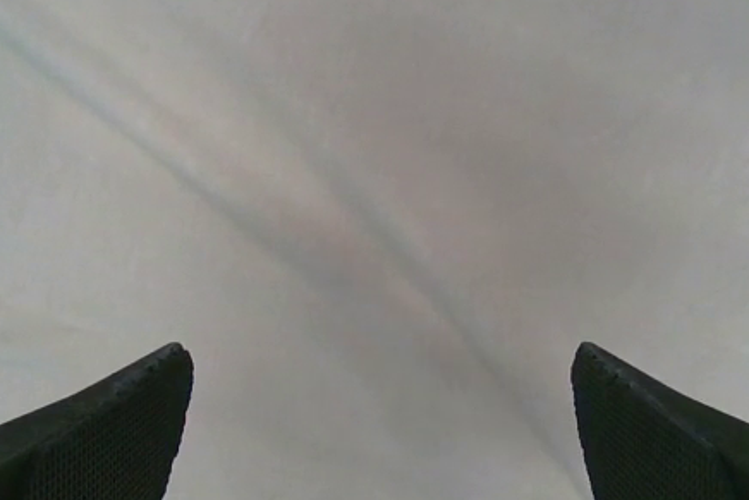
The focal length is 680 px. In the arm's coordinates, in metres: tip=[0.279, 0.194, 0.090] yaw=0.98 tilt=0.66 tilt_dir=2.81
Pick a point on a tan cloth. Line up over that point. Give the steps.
Tan cloth: pixel (387, 126)
Going straight down, the gripper lands at: (428, 273)
Gap right in the image ≈ -0.014 m
Gap up in the image ≈ 0.047 m
Image right, in the arm's axes = (cos(yaw), sin(yaw)) = (cos(0.98), sin(0.98)) = (0.557, 0.830)
Image up, in the arm's axes = (-sin(yaw), cos(yaw)) = (-0.830, 0.557)
Move = gap right × image right + gap up × image up = -0.014 × (0.557, 0.830) + 0.047 × (-0.830, 0.557) = (-0.047, 0.015) m
Goal = tip + move = (0.279, 0.194) + (-0.047, 0.015) = (0.232, 0.209) m
Length of the move = √((-0.047)² + 0.015²) = 0.049 m
Lined up already (within 0.02 m)? 0.049 ≥ 0.02, so no
